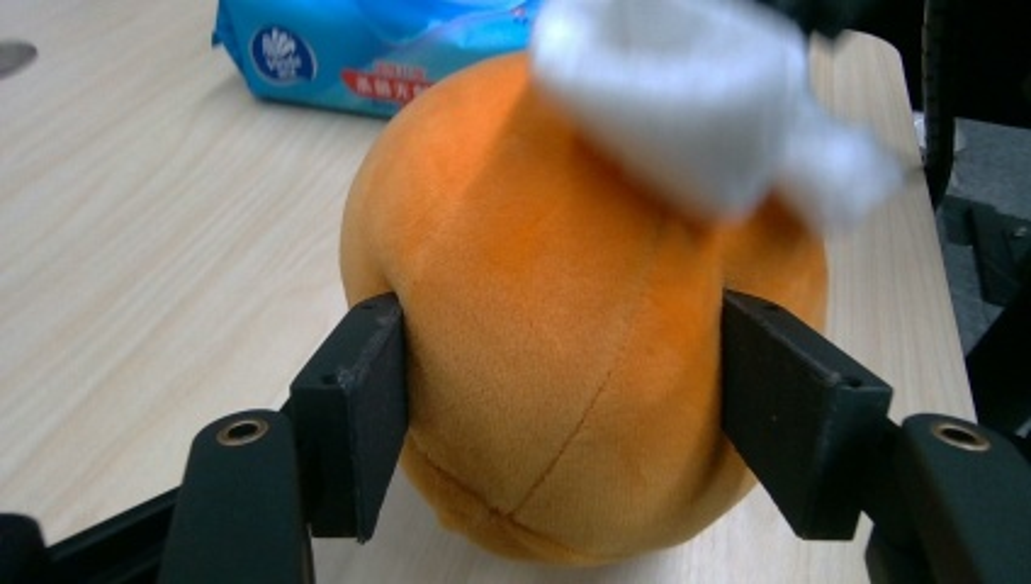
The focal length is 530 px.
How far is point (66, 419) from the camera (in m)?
0.172
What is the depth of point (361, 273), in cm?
9.5
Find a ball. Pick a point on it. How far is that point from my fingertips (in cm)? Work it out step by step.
Where the fingertips would meet: at (560, 327), depth: about 11.4 cm
Ball: at (572, 354), depth: about 7.7 cm
Forward = object depth - fingertip depth = 7.7 - 11.4 = -3.7 cm
Right of the fingertips: about -0.1 cm
Down from the fingertips: about 0.2 cm
Distance = sqrt(forward^2 + right^2 + down^2) = sqrt((-3.7)^2 + (-0.1)^2 + 0.2^2) = 3.7 cm
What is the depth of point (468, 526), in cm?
8.8
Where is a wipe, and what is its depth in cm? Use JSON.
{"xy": [679, 98], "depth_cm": 5.4}
